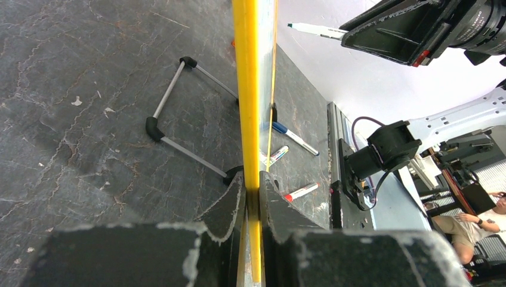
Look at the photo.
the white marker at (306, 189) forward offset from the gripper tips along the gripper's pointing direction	121 millimeters
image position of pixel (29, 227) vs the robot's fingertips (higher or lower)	Lower
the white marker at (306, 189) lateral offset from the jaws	Right by 79 millimeters
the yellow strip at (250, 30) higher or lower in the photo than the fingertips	Higher
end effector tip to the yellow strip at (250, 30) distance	94 millimeters
